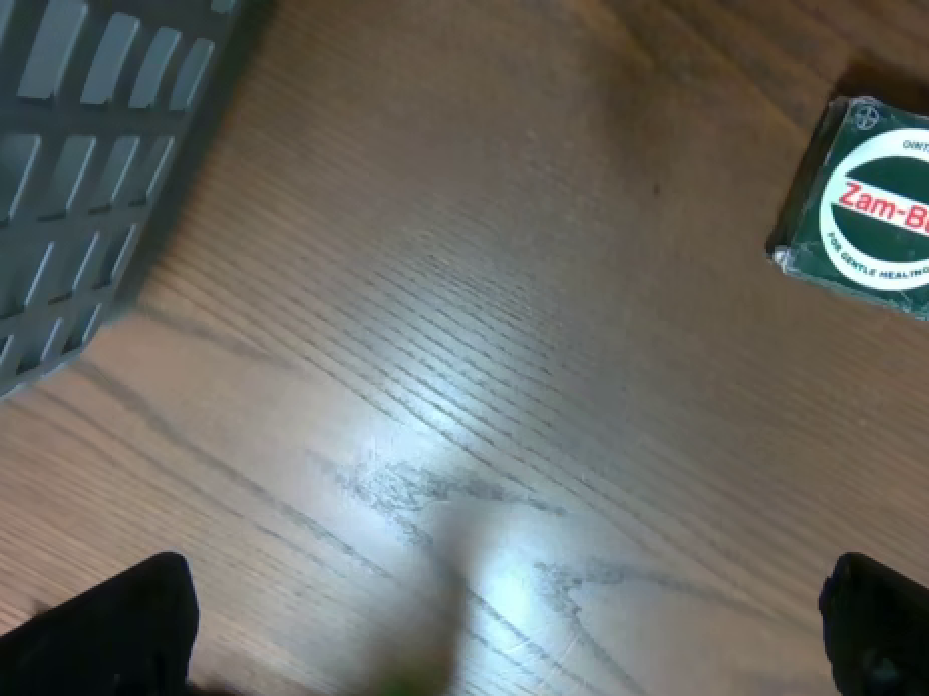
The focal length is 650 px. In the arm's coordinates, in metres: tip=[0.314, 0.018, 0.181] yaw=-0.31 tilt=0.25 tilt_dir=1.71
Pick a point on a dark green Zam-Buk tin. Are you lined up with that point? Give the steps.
Dark green Zam-Buk tin: pixel (905, 179)
Going straight down, the gripper lands at: (549, 337)
Error right in the picture: about 0.124 m
Error up in the picture: about 0.067 m
Picture right, in the arm's axes = (cos(yaw), sin(yaw)) = (cos(-0.31), sin(-0.31)) = (0.952, -0.305)
Picture up, in the arm's axes = (-sin(yaw), cos(yaw)) = (0.305, 0.952)
Move = error right * picture right + error up * picture up = 0.124 * (0.952, -0.305) + 0.067 * (0.305, 0.952) = (0.138, 0.026) m
New position = tip + move = (0.314, 0.018) + (0.138, 0.026) = (0.452, 0.044) m
Distance to move = sqrt(0.138^2 + 0.026^2) = 0.140 m
Lined up (within 0.02 m)? 0.140 >= 0.02, so no
